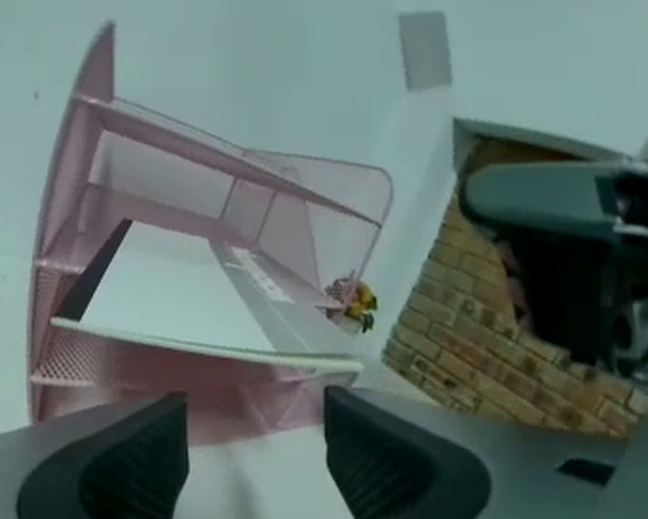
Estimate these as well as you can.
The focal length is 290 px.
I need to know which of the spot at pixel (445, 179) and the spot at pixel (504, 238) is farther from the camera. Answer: The spot at pixel (445, 179)
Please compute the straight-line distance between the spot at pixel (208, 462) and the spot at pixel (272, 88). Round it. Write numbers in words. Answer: Sixty centimetres
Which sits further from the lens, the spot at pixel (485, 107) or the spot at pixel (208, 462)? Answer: The spot at pixel (485, 107)
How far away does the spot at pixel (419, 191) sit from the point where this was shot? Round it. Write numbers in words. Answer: Seventy-seven centimetres
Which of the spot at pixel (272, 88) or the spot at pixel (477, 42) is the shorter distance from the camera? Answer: The spot at pixel (272, 88)
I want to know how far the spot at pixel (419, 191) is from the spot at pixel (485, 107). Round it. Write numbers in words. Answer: Thirty-two centimetres
